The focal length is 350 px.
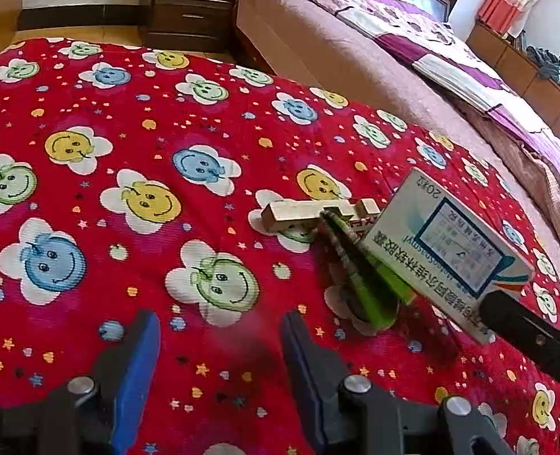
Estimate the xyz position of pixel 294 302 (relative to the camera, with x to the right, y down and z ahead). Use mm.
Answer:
(7, 33, 152)

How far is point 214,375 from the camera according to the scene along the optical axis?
0.389ft

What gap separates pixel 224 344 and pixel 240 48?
157.7 centimetres

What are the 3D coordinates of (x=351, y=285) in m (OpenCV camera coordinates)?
(0.036, 0.029, 0.171)

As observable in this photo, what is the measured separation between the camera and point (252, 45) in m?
1.322

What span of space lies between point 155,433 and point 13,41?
185.1cm

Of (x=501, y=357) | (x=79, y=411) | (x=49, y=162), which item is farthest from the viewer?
(x=501, y=357)

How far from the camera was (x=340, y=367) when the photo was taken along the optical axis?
90 mm

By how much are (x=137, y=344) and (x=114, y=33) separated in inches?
71.67

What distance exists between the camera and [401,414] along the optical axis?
7.5 centimetres

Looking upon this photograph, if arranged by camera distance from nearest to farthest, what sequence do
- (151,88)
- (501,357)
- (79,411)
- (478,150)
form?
(79,411), (501,357), (151,88), (478,150)

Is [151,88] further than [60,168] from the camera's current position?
Yes

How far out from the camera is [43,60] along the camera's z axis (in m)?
0.203

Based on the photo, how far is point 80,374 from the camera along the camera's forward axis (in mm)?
98

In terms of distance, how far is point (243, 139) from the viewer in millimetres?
215

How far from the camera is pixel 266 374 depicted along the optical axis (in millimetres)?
126

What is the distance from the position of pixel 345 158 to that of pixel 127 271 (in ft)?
0.560

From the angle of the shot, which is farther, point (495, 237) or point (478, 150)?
point (478, 150)

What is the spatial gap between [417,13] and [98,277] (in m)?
2.247

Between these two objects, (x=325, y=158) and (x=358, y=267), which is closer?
(x=358, y=267)

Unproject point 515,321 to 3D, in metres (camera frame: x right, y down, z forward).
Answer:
(0.113, 0.043, 0.132)

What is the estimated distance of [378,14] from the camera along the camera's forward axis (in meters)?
1.302

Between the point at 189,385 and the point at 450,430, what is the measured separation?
88 millimetres
